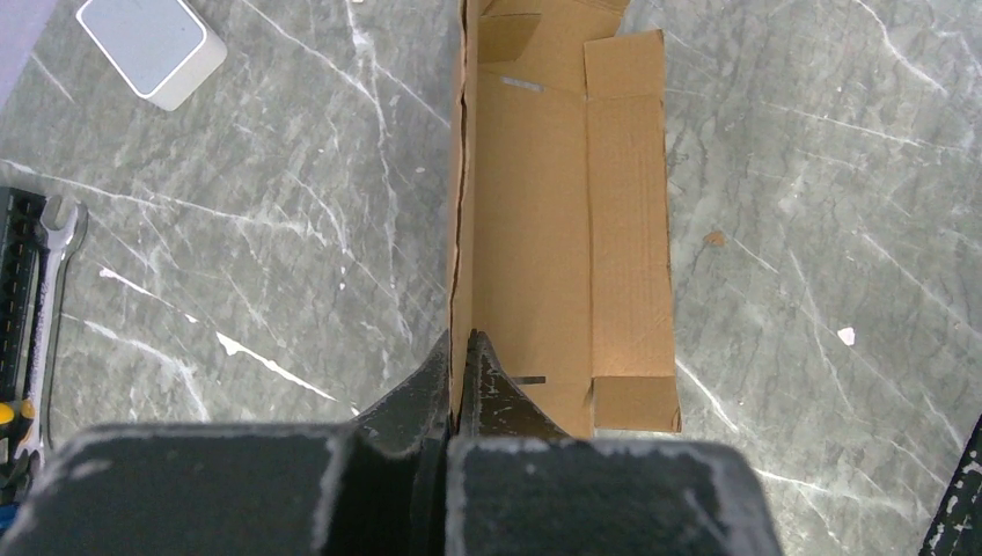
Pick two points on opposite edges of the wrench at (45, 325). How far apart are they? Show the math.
True span ≈ 17.0 cm
Edges: (23, 461), (61, 228)
Span in the image = √((61 − 23)² + (461 − 228)²) = 236 px
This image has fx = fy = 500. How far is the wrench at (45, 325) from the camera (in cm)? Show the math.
Distance = focal length × true span / span in the image = 500 × 17.0 / 236 = 36.0 cm
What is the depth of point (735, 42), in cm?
30.7
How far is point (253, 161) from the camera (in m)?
0.36
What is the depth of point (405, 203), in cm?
33.4
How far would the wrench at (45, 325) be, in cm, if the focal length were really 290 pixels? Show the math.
Distance = focal length × true span / span in the image = 290 × 17.0 / 236 = 20.9 cm
